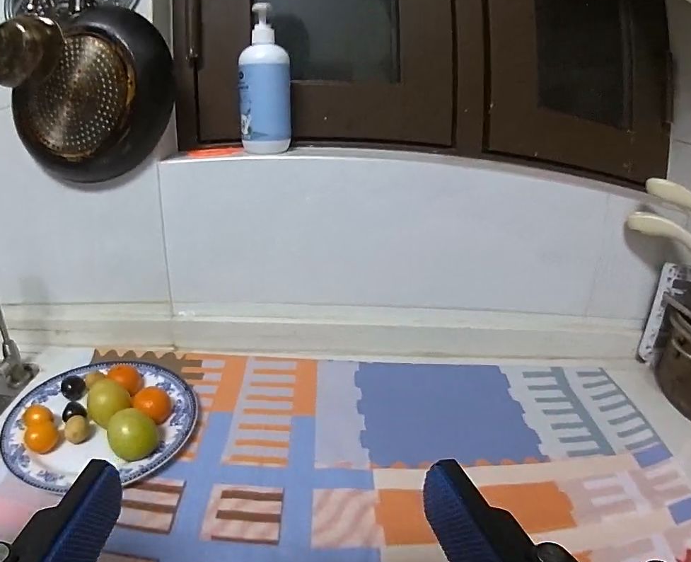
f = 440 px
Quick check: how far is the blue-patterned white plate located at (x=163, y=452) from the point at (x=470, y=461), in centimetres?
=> About 28.6 cm.
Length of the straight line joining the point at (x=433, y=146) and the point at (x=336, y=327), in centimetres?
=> About 27.0 cm.
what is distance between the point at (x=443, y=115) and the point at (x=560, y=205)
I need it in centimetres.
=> About 18.8 cm.
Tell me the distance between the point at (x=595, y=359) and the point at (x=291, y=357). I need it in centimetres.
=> About 45.4 cm.
